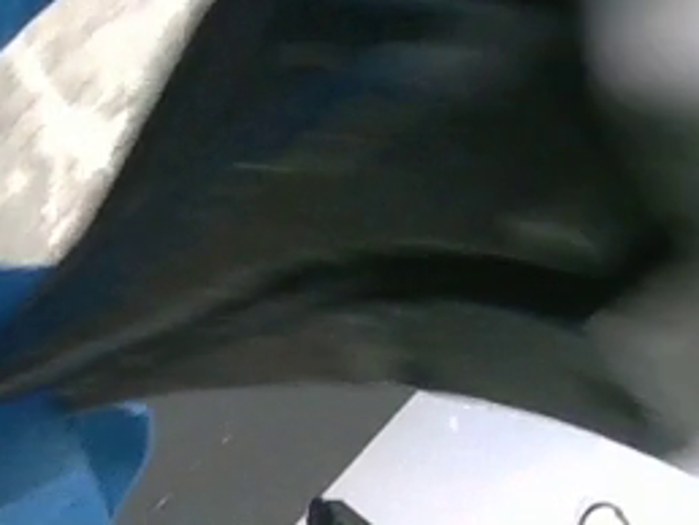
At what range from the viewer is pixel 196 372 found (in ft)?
0.492

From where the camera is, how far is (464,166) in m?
0.103

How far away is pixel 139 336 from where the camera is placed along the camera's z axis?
14.8 cm

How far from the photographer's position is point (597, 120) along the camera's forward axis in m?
0.094

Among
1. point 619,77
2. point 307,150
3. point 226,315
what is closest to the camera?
point 619,77

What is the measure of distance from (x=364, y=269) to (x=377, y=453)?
33.1 cm

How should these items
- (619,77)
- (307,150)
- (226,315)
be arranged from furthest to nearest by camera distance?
1. (226,315)
2. (307,150)
3. (619,77)

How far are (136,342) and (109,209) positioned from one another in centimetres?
2.7

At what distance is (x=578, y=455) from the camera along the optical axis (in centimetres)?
58.4

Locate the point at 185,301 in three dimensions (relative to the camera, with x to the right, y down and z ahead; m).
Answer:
(-0.022, 0.005, 0.140)

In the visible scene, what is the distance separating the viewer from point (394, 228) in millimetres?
114

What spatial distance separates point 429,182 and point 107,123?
246 millimetres

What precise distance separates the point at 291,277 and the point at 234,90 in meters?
0.032

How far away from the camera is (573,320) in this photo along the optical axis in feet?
0.351

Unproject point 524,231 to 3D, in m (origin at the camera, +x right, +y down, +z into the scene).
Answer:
(0.016, -0.003, 0.104)

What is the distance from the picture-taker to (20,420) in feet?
0.565

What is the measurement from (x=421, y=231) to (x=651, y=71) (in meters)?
0.031

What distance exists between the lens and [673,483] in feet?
2.219

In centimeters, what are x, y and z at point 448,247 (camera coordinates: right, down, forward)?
(1.0, -0.1, 11.3)

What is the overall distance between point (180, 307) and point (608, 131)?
0.217 ft

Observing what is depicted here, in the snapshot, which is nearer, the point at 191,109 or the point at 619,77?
the point at 619,77

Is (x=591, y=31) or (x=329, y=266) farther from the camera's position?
(x=329, y=266)

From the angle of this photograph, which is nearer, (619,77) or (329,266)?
(619,77)
